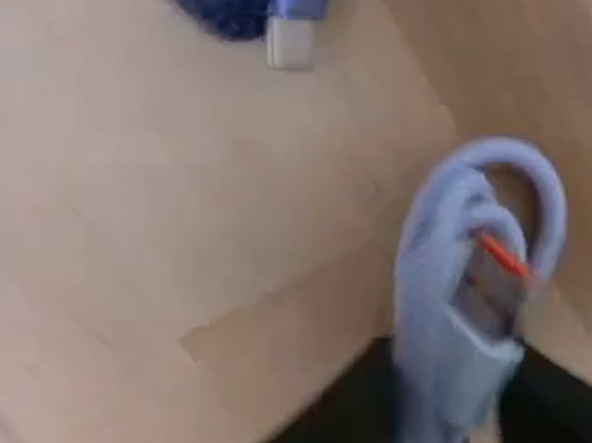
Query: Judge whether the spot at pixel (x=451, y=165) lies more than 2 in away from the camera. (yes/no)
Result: yes
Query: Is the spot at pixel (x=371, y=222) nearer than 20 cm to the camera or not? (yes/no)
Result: yes
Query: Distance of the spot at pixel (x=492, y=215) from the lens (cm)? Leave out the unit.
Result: 8.7
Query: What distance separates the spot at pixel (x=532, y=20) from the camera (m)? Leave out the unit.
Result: 0.090
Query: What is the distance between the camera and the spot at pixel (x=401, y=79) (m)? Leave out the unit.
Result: 0.098
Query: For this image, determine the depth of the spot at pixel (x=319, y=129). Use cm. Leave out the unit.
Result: 10.3
